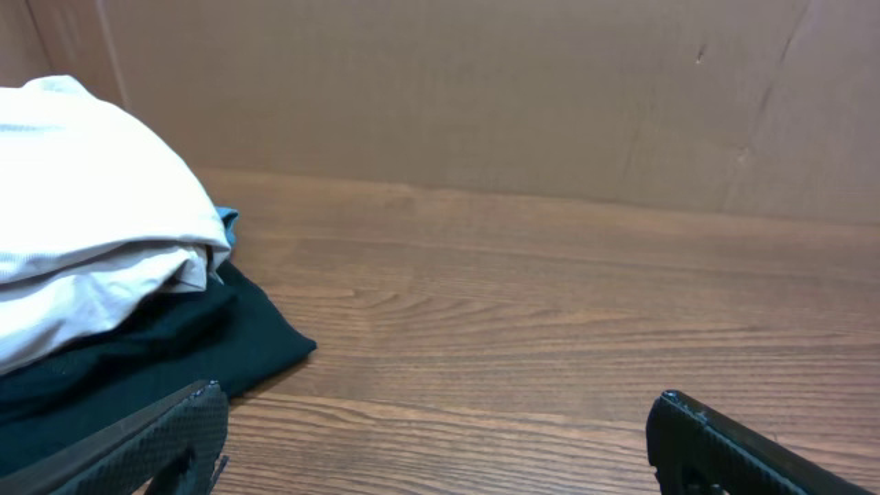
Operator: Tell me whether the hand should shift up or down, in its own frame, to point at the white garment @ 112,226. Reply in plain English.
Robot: It's down.
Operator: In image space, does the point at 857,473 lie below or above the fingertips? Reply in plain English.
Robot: In the picture, the point at 857,473 is below the fingertips.
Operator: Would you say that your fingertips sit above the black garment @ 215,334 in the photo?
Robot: No.
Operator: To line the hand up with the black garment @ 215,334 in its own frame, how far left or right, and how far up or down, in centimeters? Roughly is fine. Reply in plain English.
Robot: Shift 15 cm to the left and 11 cm down.
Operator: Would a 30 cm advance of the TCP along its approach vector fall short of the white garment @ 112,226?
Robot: no
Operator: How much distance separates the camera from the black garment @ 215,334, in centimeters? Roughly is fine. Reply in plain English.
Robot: Somewhere near 29 cm.
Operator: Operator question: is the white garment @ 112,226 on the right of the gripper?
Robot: no
